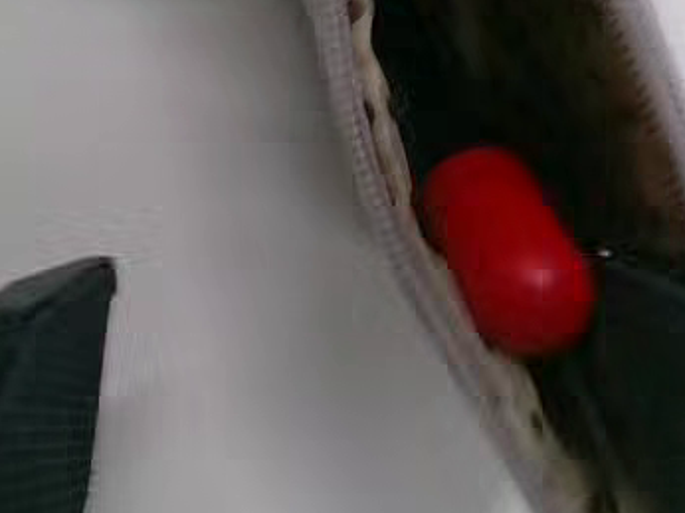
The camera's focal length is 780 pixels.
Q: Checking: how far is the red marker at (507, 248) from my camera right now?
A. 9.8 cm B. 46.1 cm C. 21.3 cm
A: A.
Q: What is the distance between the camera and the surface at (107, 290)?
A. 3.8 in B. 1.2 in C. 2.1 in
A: A.
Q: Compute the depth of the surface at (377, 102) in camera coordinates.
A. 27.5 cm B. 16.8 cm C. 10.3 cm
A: C.
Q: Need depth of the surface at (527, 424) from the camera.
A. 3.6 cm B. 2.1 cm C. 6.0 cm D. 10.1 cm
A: D.
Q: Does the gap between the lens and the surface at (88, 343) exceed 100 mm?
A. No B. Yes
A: A.
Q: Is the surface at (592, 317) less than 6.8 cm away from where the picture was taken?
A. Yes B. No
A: B.
